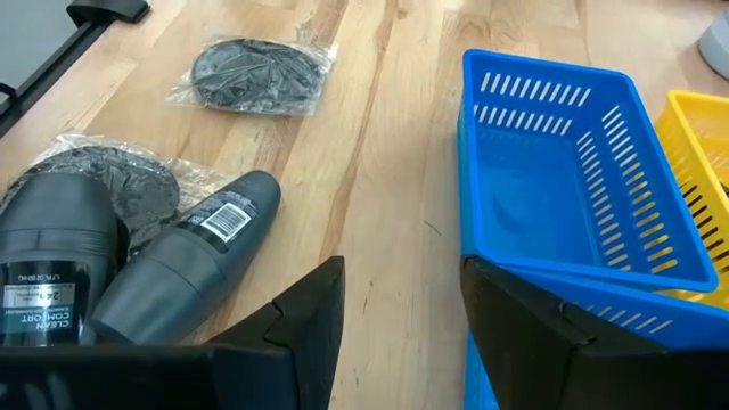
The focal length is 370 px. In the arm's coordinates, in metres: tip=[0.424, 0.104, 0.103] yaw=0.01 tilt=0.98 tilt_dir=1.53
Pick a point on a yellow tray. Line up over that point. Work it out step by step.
Yellow tray: at (702, 171)
Spot straight below the gripper: (374, 354)
Error right in the image ≈ 0.172 m
Error up in the image ≈ 0.080 m
Image right, in the arm's axes = (cos(yaw), sin(yaw)) = (cos(0.01), sin(0.01)) = (1.000, 0.010)
Image up, in the arm's axes = (-sin(yaw), cos(yaw)) = (-0.010, 1.000)
Move = error right * image right + error up * image up = 0.172 * (1.000, 0.010) + 0.080 * (-0.010, 1.000) = (0.171, 0.082) m
New position = tip + move = (0.424, 0.104) + (0.171, 0.082) = (0.595, 0.186) m
Length of the move = sqrt(0.171^2 + 0.082^2) = 0.190 m
Lined up before moving (within 0.02 m)? 0.190 >= 0.02, so no
